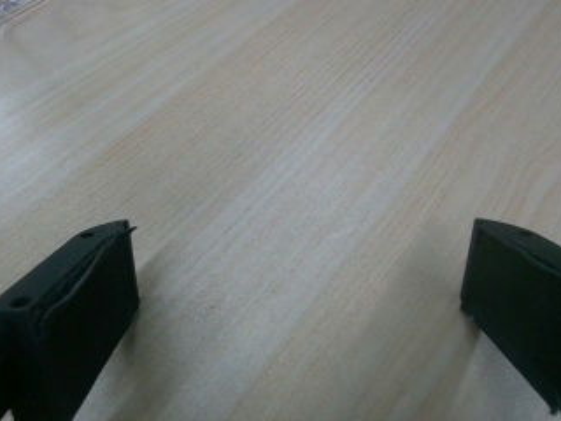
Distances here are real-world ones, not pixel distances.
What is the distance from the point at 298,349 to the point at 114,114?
0.102m

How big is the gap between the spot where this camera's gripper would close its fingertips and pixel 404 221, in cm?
3.2

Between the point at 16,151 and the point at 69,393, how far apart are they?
0.316ft

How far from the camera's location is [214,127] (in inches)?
5.25

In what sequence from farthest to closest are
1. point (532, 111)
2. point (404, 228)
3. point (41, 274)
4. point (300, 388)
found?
point (532, 111), point (404, 228), point (300, 388), point (41, 274)

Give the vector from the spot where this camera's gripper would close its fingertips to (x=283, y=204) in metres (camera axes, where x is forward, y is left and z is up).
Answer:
(0.006, 0.006, 0.009)

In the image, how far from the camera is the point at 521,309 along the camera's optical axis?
0.072 m

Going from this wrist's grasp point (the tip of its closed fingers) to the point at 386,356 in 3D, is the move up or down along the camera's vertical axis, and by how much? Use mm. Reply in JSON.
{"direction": "down", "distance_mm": 30}

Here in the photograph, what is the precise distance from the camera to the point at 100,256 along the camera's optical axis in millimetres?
73

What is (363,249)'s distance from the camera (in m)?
0.113

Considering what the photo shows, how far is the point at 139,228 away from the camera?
0.113 meters

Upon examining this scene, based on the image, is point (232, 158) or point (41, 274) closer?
point (41, 274)

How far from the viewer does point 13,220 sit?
0.369 ft

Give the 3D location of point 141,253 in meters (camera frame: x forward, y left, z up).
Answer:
(0.110, 0.041, -0.013)

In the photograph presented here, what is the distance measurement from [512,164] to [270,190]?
8.3 centimetres

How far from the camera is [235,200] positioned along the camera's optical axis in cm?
11.9

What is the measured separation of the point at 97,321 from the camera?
7.1 centimetres

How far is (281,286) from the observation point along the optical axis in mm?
107

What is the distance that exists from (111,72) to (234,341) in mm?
112

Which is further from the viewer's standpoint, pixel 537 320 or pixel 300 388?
pixel 300 388

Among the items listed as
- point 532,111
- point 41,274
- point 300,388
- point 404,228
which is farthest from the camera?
point 532,111

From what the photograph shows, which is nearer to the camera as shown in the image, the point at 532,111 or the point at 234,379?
the point at 234,379

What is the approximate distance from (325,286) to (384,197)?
36mm

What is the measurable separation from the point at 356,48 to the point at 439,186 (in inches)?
2.75

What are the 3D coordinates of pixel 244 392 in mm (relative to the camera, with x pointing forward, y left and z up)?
(93, 9, -45)

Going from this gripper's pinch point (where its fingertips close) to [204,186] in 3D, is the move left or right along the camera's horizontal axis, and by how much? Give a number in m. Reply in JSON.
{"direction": "left", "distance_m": 0.031}

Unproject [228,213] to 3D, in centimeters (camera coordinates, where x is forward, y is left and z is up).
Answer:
(11.7, 1.6, -0.1)
